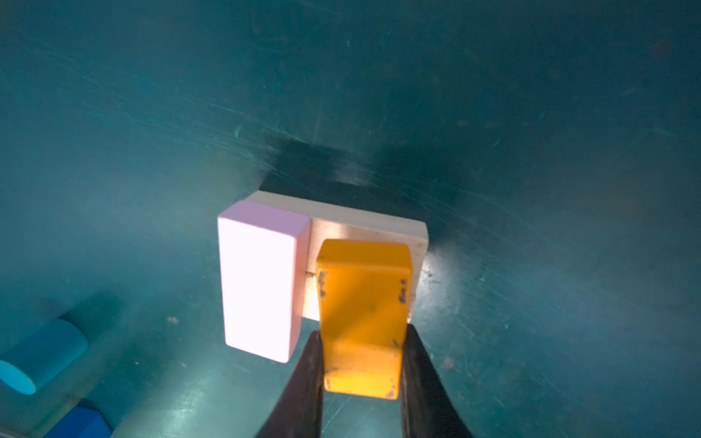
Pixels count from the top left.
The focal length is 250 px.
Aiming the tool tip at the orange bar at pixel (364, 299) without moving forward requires 0.4 cm to the right and 3.1 cm up.
